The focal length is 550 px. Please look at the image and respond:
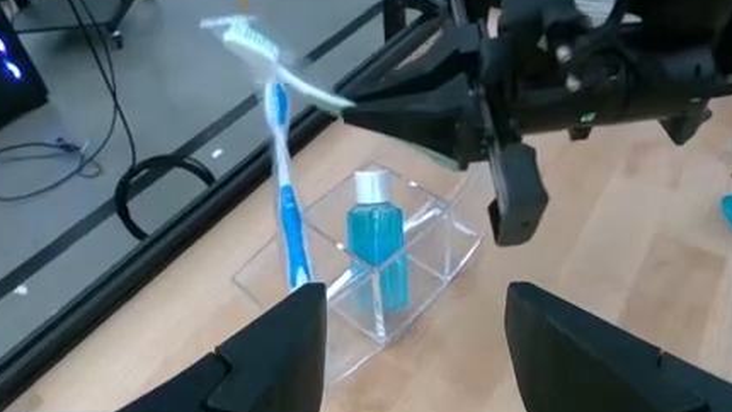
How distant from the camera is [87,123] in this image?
2116 mm

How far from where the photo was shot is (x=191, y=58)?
7.856ft

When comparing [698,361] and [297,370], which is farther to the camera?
[698,361]

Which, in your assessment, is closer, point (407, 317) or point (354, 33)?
point (407, 317)

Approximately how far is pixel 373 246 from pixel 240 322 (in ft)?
0.369

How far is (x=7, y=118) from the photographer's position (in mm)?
2185

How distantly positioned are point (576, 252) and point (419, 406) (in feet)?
0.533

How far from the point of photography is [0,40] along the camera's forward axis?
2.071 metres

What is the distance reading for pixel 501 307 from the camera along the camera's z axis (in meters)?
0.369

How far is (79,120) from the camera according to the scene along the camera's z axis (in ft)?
6.990

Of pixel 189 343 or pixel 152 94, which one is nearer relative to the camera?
pixel 189 343

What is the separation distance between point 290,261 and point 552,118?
0.168 metres

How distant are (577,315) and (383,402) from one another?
26.1 cm

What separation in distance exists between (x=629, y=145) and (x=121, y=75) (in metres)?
2.326

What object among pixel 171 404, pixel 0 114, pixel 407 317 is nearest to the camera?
pixel 171 404

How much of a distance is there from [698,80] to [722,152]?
0.207 metres

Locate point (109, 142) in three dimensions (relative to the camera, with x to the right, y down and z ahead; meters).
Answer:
(-0.942, -0.234, 2.010)

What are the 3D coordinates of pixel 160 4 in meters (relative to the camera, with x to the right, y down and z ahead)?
(-1.062, -1.043, 2.825)

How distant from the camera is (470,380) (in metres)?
0.333

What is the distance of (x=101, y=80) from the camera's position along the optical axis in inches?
91.73

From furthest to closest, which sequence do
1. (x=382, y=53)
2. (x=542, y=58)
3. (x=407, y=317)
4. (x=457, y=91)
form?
(x=382, y=53) > (x=407, y=317) > (x=457, y=91) > (x=542, y=58)

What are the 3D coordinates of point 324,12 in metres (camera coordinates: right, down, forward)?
(-0.198, -0.908, 2.584)

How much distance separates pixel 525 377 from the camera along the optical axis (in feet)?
0.313
